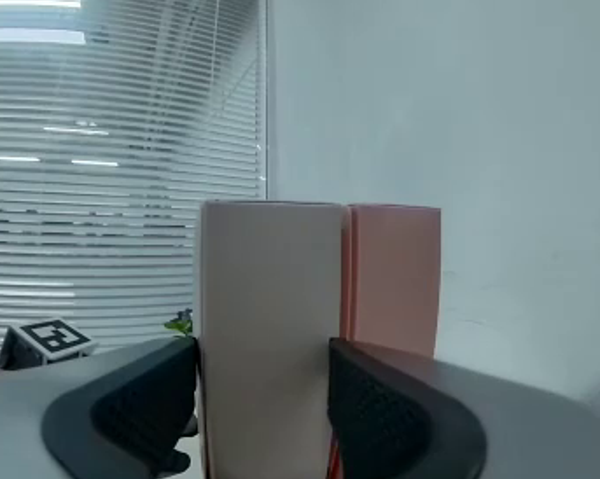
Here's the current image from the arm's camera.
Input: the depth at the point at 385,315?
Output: 0.142m
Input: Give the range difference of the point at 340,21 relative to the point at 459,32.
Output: 0.304m
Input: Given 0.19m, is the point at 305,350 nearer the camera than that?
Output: Yes
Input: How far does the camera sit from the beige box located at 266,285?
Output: 0.101m
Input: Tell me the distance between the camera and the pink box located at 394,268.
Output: 0.135m
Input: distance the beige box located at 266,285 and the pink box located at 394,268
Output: 0.070m
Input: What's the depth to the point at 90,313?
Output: 0.467m
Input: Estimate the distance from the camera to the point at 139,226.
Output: 0.528m
